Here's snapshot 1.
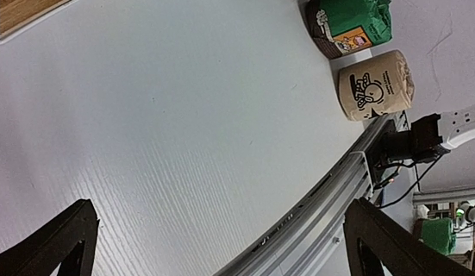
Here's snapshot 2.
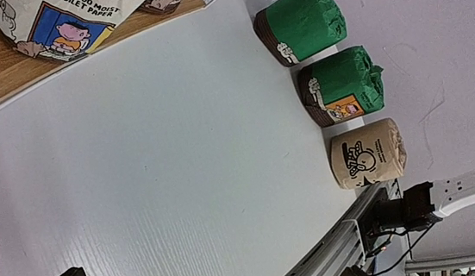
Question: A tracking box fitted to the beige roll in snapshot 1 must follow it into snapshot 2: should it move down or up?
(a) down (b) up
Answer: a

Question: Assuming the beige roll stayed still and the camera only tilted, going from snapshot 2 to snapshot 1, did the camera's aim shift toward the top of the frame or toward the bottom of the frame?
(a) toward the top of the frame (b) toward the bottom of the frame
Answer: b

